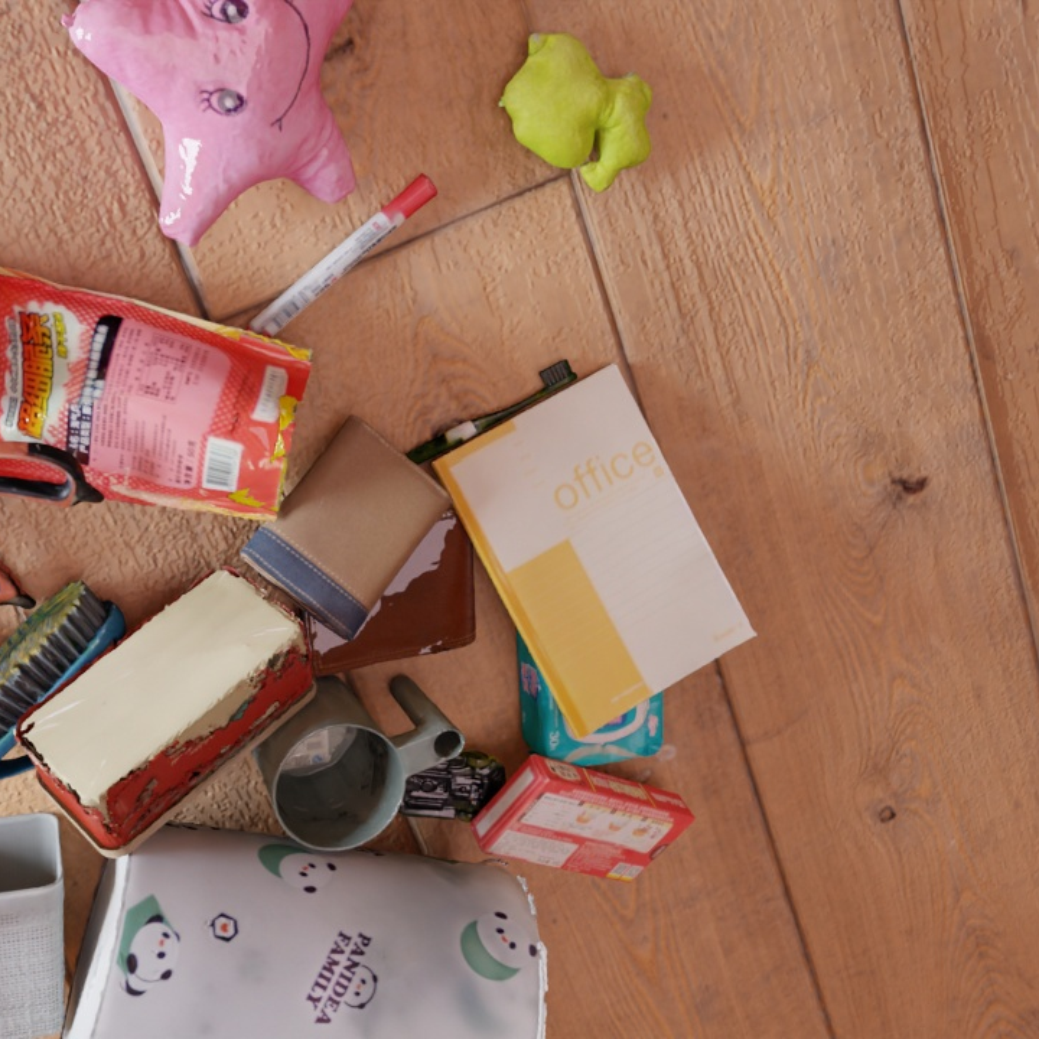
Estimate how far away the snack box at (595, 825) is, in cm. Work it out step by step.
Endpoints: (492, 797), (671, 843)
True size ≈ 12.8 cm
Size in pixels = sqrt((671 - 492)^2 + (843 - 797)^2) = 185 px
Focal length ≈ 1320 px
Depth = focal length * true size / size in pixels = 1320 * 12.8 / 185 = 91.3 cm
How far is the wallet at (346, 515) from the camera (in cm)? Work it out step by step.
Endpoints: (406, 456), (293, 599)
True size ≈ 11.3 cm
Size in pixels = sqrt((406 - 293)^2 + (599 - 456)^2) = 182 px
Depth = focal length * true size / size in pixels = 1320 * 11.3 / 182 = 82.0 cm
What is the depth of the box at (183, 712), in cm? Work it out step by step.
Endpoints: (54, 801), (294, 611)
True size ≈ 18.1 cm
Size in pixels = sqrt((294 - 54)^2 + (801 - 611)^2) = 306 px
Depth = focal length * true size / size in pixels = 1320 * 18.1 / 306 = 78.1 cm
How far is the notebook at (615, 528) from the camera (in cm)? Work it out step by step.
Endpoints: (522, 411), (665, 690)
True size ≈ 20.5 cm
Size in pixels = sqrt((665 - 522)^2 + (690 - 411)^2) = 314 px
Depth = focal length * true size / size in pixels = 1320 * 20.5 / 314 = 86.2 cm
